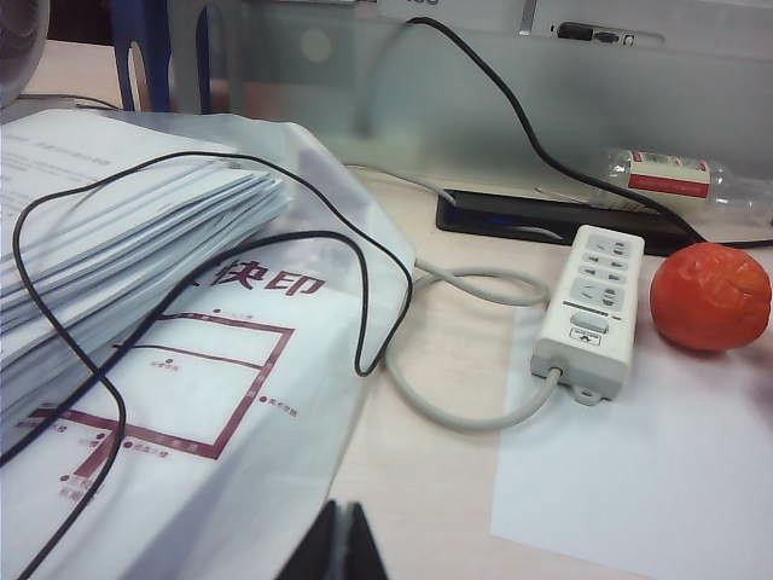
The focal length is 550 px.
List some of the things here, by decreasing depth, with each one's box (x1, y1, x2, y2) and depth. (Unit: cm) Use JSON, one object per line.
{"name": "clear plastic bottle", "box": [591, 149, 773, 224], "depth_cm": 56.7}
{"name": "black flat device", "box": [436, 190, 692, 256], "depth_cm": 54.8}
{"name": "red round fruit", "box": [650, 243, 772, 350], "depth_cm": 35.9}
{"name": "white power strip", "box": [530, 226, 644, 405], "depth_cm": 33.9}
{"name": "white paper sheet", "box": [492, 292, 773, 580], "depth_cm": 29.2}
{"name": "stack of paper", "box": [0, 111, 287, 420], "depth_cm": 28.8}
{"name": "white plastic bag", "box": [0, 114, 413, 579], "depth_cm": 27.1}

